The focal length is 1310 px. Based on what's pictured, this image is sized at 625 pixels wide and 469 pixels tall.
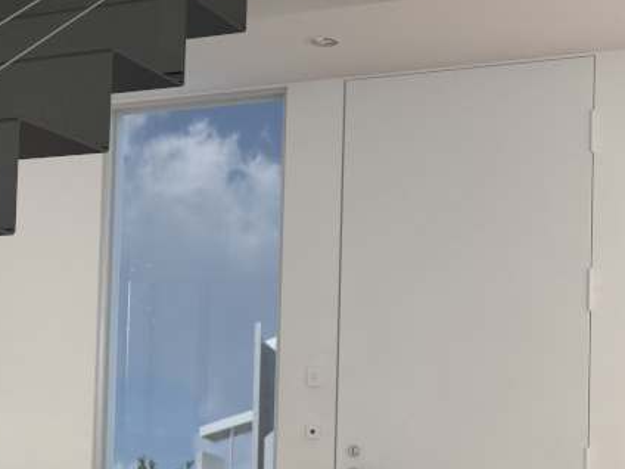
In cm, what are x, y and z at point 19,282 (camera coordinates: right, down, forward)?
(-121, 19, 532)

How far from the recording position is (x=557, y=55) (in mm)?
4612

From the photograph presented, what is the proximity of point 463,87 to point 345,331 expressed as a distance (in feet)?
3.11

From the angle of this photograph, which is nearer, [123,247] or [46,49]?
[46,49]

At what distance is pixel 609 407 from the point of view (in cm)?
437

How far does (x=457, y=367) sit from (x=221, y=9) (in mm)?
2285

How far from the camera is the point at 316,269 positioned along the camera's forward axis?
4.83 meters

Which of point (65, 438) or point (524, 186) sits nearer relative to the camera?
point (524, 186)

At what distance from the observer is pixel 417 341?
4642mm

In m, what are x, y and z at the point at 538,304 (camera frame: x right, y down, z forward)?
(0.76, 0.24, 4.50)

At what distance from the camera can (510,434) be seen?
4.47 meters

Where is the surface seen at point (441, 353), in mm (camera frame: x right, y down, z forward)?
(449, 416, 4605)

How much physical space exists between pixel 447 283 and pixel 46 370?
5.54ft

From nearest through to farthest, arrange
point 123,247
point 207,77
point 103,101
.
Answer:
point 103,101 → point 207,77 → point 123,247

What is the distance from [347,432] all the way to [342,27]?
1.42m

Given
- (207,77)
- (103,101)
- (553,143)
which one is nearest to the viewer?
(103,101)

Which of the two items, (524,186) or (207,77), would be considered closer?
(524,186)

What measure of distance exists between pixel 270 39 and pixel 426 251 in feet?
3.03

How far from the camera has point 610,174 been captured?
4.49 metres

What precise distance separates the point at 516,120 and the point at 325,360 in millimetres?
1073

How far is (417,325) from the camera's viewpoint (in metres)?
4.65

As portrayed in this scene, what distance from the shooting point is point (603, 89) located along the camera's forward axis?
14.9 ft

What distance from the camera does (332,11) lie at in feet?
13.6
